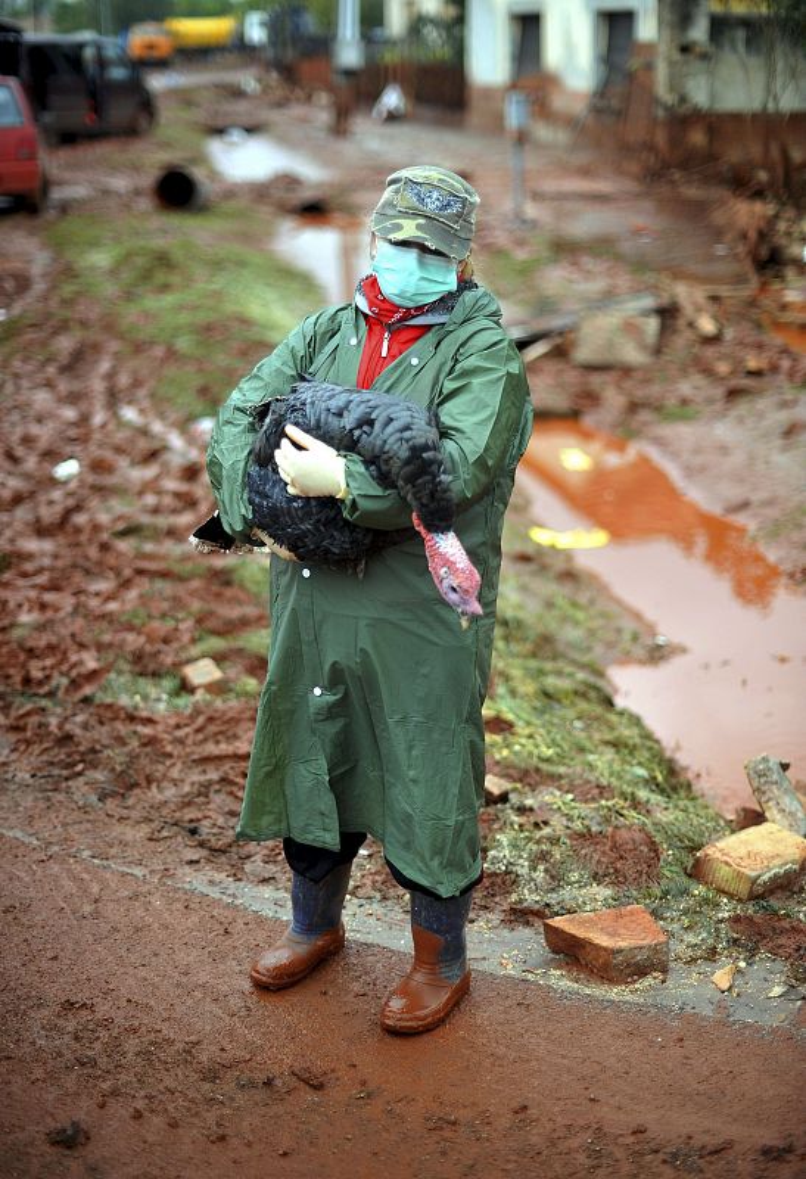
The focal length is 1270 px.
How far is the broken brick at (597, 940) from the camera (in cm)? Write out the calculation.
Endpoints: (552, 952), (666, 934)
True span ≈ 31.6 cm
Span in pixels = √((666 - 552)² + (952 - 934)²) = 115 px
Depth = focal length × true span / span in pixels = 1270 × 31.6 / 115 = 349.0 cm
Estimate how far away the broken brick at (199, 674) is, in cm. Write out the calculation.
Endpoints: (184, 683), (219, 667)
True span ≈ 16.0 cm
Span in pixels = √((219 - 184)² + (683 - 667)²) = 38 px
Depth = focal length × true span / span in pixels = 1270 × 16.0 / 38 = 534.7 cm
